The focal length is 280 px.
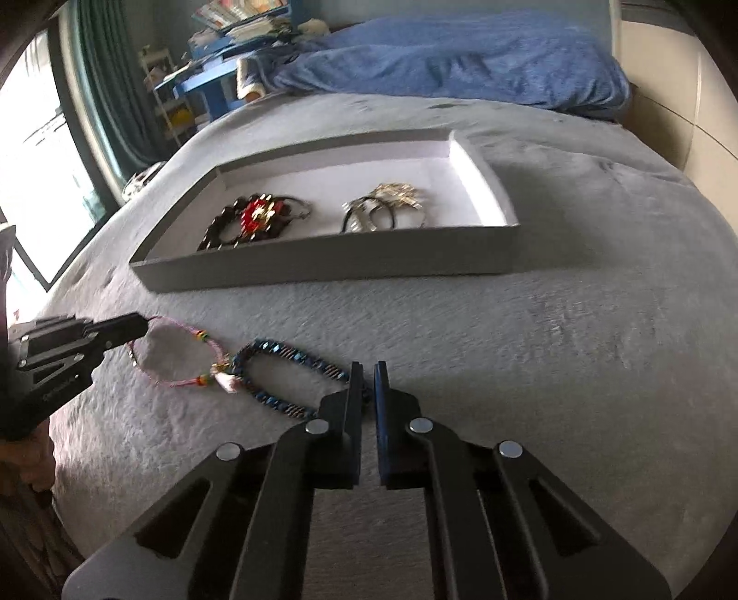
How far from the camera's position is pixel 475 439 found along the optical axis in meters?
0.106

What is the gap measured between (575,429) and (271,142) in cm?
55.5

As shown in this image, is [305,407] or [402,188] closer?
[305,407]

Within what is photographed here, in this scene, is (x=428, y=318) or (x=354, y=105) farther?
(x=354, y=105)

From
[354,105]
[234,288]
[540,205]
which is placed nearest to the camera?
[234,288]

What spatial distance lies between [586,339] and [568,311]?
0.022 meters

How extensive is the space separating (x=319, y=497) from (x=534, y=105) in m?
0.970

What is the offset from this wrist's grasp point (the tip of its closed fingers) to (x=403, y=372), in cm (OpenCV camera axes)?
(1.7, -0.3, 0.4)

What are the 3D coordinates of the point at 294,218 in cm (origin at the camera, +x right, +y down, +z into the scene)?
(-5.9, -7.1, 22.5)

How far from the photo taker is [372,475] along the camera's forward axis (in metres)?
0.103

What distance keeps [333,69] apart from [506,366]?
1.045 meters

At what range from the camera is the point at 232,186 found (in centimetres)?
31.4

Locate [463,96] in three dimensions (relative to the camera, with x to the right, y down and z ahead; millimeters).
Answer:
(299, -629, 660)

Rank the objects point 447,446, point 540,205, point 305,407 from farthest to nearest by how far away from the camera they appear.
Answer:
point 540,205 → point 305,407 → point 447,446

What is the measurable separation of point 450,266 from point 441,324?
3.8 cm

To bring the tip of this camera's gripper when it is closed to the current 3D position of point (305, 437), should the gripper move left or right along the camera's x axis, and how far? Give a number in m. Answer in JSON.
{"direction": "left", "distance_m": 0.018}

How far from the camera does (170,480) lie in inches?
3.99

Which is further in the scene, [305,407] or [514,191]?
[514,191]

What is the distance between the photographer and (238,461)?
0.060m

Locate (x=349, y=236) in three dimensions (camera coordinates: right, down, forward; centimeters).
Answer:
(-0.8, -3.6, 15.0)

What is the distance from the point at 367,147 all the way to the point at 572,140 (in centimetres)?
41.0

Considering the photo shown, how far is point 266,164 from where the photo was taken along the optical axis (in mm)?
296

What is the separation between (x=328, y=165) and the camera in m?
0.297

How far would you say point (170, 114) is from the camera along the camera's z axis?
1380 mm

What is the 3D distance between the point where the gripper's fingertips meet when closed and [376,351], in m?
0.019

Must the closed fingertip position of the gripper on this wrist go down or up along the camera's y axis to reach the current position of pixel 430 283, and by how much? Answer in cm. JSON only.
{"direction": "up", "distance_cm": 4.8}

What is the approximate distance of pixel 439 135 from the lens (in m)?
0.262
